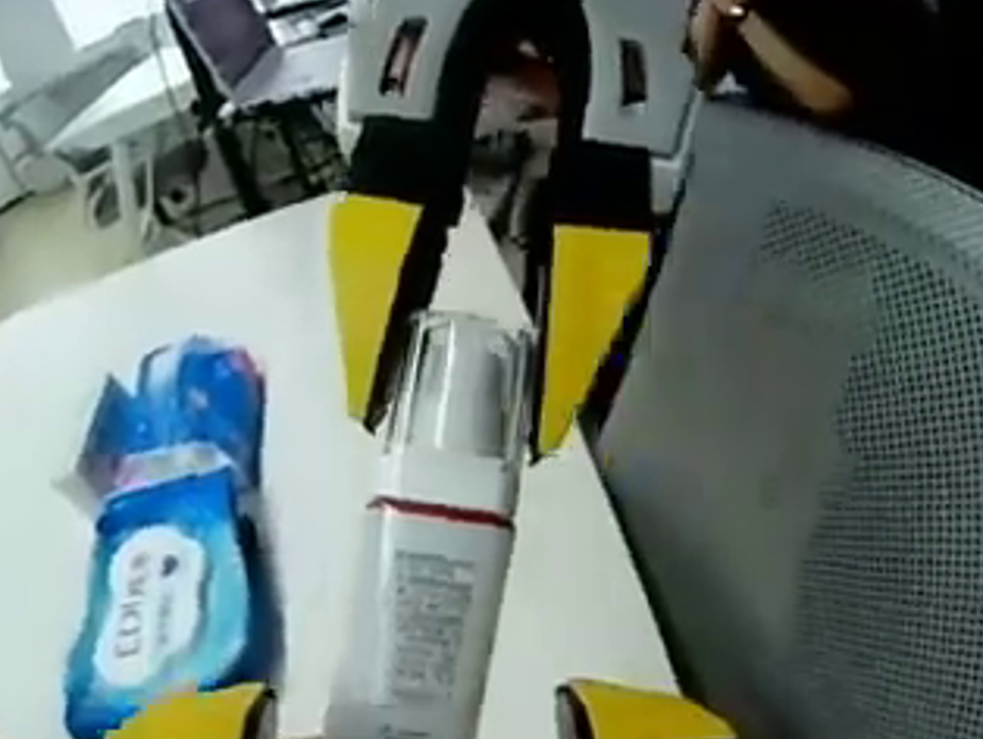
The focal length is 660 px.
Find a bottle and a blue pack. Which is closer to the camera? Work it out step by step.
Bottle: at (402, 718), depth: about 10.4 cm
Blue pack: at (180, 605), depth: about 34.0 cm
Comparison: 10.4 < 34.0
Closer to the camera: bottle
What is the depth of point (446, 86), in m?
0.143
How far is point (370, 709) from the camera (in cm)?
10.5
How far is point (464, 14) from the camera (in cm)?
14.3
